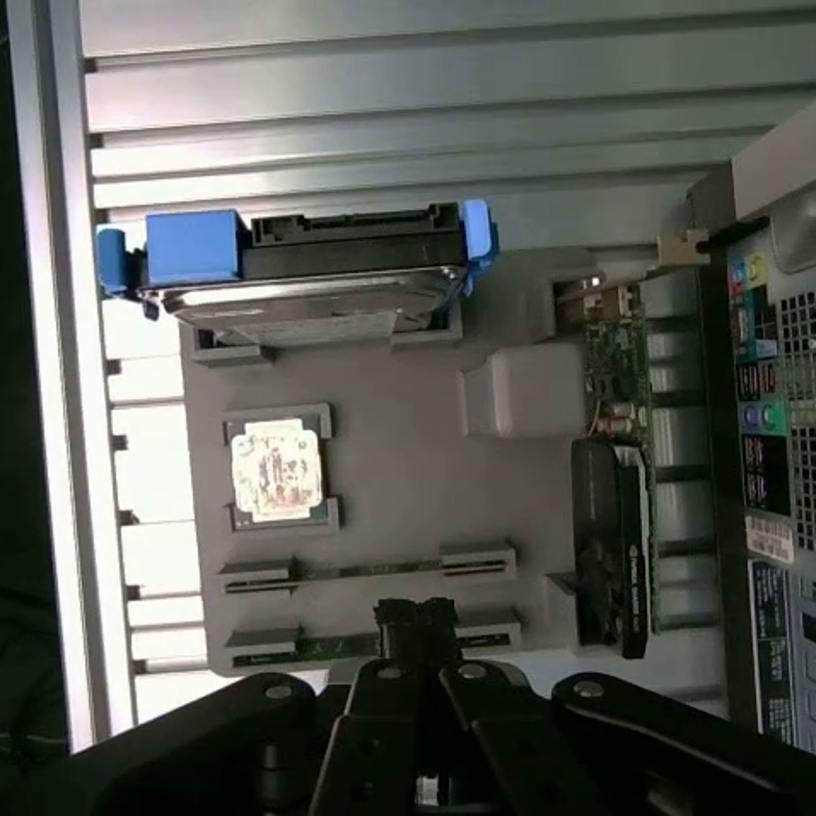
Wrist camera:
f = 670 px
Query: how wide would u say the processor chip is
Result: About 44mm across.
